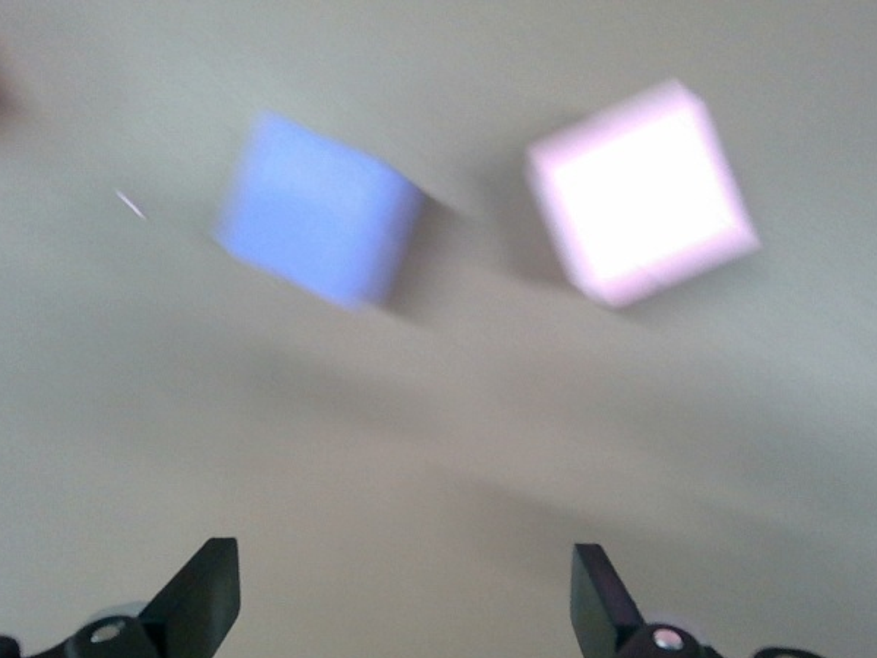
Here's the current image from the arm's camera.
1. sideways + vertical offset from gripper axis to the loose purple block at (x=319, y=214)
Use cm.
4.0cm to the left; 11.4cm up
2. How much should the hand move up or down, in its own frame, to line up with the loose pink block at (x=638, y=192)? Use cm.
11.9cm up
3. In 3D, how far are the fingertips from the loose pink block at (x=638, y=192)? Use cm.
around 15.6cm
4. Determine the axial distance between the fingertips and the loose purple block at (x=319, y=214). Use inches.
around 3.1in
